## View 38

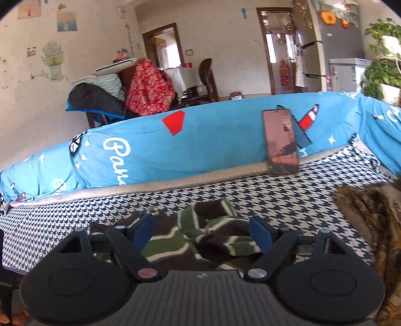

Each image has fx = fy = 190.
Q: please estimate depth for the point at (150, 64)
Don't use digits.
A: Four feet.
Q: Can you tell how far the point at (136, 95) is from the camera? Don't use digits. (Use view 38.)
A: Four feet.
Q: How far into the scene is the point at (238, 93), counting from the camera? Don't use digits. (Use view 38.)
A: Twelve feet.
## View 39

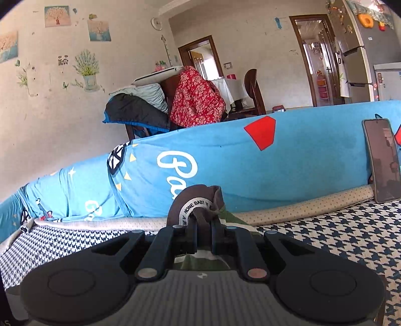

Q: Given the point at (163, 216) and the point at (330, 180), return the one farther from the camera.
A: The point at (163, 216).
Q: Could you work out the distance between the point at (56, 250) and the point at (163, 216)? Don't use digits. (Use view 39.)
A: One foot.
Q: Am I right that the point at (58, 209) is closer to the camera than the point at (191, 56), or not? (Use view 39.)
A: Yes.
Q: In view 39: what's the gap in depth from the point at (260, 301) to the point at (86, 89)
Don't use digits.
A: Four feet.
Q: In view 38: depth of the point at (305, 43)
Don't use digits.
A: Five feet.
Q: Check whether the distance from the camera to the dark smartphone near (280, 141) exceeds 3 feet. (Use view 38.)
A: No.
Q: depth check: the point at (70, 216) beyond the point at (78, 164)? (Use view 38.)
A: No.
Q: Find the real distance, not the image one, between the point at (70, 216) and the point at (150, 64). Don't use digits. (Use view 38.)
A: Four feet.
